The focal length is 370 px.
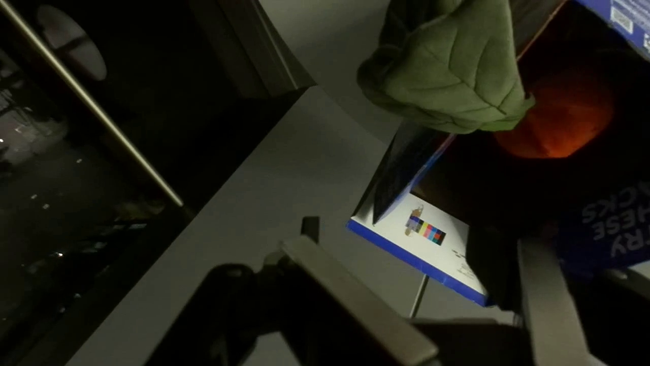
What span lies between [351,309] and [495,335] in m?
0.036

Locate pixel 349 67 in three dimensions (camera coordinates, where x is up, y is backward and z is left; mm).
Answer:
(168, -535, -33)

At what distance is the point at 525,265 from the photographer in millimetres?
123

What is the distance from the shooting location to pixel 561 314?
0.290 ft

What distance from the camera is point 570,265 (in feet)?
1.088

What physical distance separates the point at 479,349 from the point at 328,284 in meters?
0.038

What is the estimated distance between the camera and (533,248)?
0.132m

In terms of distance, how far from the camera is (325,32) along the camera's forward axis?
0.514 m

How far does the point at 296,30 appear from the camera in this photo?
53.5cm

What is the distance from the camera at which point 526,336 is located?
8.7 cm

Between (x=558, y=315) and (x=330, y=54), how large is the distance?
50.0 cm

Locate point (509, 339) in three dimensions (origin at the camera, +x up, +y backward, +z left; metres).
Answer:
(-0.037, -0.089, -0.043)

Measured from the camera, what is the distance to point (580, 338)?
0.078 meters

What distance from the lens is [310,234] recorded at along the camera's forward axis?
0.469 feet

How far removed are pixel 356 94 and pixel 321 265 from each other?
48.6cm

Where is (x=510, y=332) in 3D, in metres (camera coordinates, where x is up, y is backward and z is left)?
(-0.036, -0.092, -0.045)
